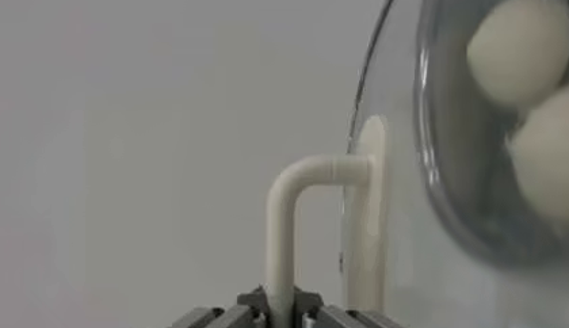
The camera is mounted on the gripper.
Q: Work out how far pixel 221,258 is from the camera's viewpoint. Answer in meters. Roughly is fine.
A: 0.57 m
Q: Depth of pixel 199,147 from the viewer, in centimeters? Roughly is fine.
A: 56 cm
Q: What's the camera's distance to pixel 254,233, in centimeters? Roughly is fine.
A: 57 cm
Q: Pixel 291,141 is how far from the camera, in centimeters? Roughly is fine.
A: 57 cm
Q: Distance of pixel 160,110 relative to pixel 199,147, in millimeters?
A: 67 mm
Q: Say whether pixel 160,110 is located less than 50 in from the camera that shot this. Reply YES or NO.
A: YES
